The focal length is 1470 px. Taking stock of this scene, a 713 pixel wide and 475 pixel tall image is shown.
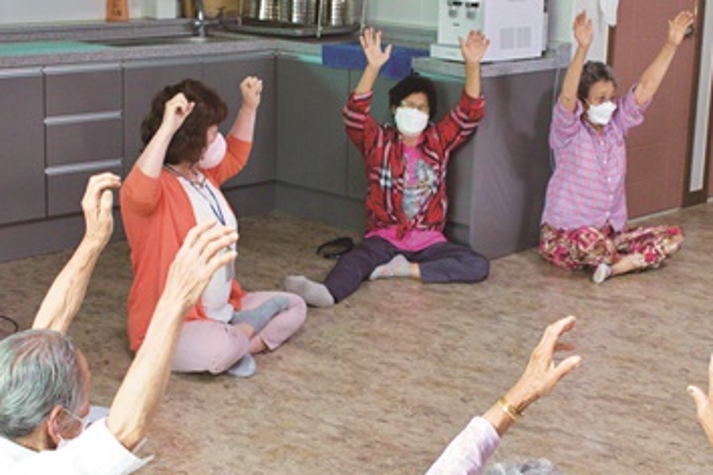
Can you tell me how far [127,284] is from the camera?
5.75 meters

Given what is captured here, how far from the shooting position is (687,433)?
4.34 m

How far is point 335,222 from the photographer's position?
6.81 metres

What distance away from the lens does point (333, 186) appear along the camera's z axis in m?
6.74

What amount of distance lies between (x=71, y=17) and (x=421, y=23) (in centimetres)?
162

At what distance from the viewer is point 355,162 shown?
6.62m

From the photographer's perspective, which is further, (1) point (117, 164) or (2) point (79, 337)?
(1) point (117, 164)

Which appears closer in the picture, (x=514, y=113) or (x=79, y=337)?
(x=79, y=337)

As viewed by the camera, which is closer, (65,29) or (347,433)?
(347,433)

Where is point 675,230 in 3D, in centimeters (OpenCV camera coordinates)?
(137, -3, 626)

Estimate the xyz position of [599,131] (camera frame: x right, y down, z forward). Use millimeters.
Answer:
(1001, -436, 6049)

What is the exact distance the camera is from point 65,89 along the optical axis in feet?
19.6

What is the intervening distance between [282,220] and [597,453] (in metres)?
3.00

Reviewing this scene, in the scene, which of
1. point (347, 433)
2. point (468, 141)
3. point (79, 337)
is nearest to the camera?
point (347, 433)

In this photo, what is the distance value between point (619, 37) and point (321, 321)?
2.21m

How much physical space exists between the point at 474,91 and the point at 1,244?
200 centimetres

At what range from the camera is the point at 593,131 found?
19.8 feet

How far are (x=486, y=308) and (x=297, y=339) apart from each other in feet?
2.71

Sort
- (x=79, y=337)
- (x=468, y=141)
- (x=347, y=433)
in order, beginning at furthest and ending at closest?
(x=468, y=141) > (x=79, y=337) > (x=347, y=433)

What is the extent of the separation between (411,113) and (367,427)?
1831mm

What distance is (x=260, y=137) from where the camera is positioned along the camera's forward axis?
6889mm

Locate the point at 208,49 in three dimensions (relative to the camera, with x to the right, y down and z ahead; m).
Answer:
(-0.65, -0.83, 6.47)

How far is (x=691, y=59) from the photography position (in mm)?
7210
